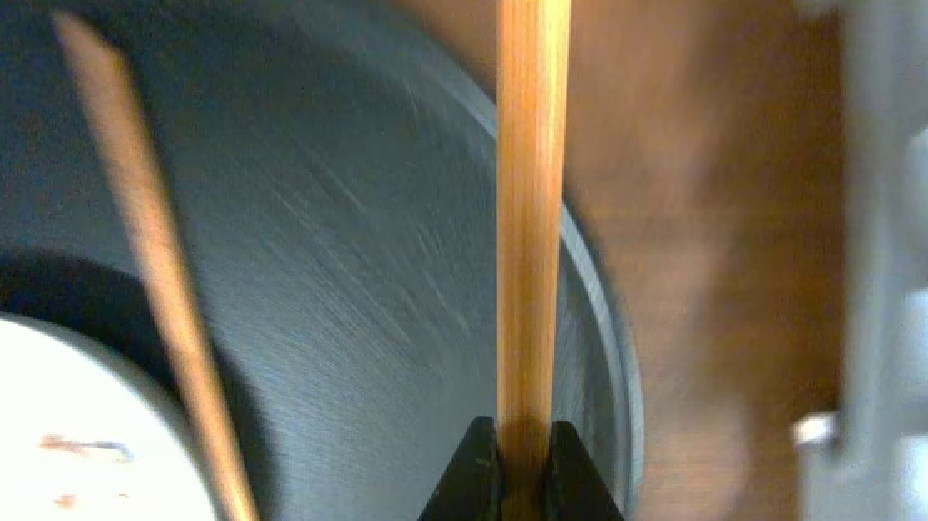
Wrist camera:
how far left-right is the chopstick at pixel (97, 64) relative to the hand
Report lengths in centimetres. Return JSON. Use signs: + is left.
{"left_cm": 13.7}
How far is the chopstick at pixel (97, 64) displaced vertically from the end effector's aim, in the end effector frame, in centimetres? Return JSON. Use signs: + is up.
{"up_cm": 5.3}
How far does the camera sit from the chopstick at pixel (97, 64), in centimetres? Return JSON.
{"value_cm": 17.3}
